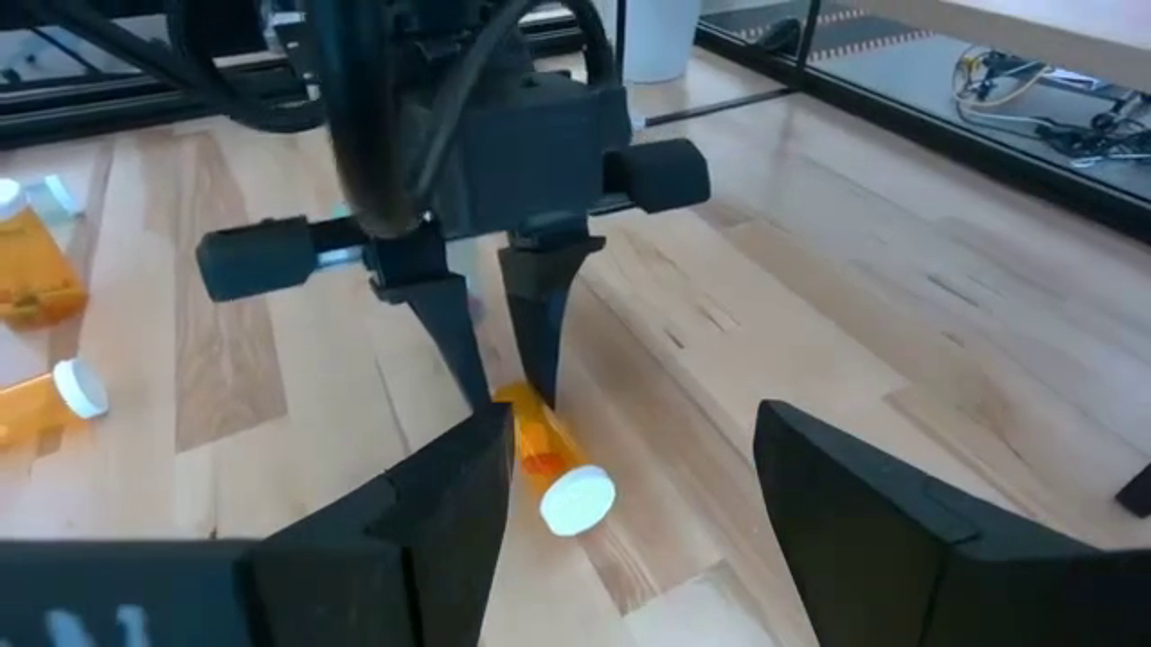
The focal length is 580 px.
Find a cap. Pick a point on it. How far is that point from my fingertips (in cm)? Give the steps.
Where the fingertips would meet: at (638, 425), depth ≈ 10.9 cm
Cap: at (578, 502), depth ≈ 20.4 cm
Forward = object depth - fingertip depth = 20.4 - 10.9 = 9.5 cm
Right of the fingertips ≈ -1.2 cm
Down from the fingertips ≈ 4.3 cm
Straight-line distance = √(forward² + right² + down²) = √(9.5² + (-1.2)² + 4.3²) = 10.5 cm
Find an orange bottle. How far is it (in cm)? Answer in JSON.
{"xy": [42, 288], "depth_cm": 30.2}
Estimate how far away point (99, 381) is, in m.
0.277
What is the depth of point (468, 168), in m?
0.158
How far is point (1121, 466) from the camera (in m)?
0.240
